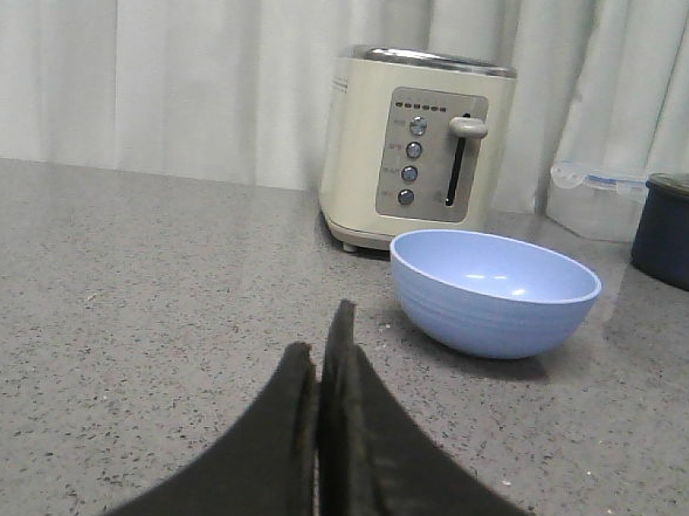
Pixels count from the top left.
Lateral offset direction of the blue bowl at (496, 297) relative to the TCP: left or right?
right
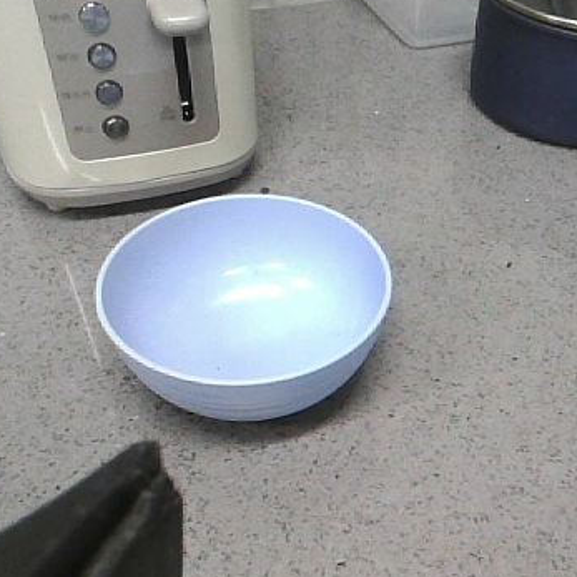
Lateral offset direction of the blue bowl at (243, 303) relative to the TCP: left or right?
left
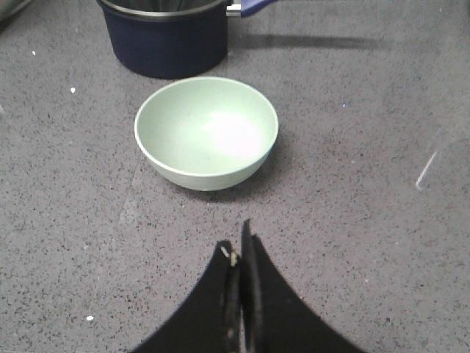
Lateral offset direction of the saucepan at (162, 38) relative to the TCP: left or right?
left
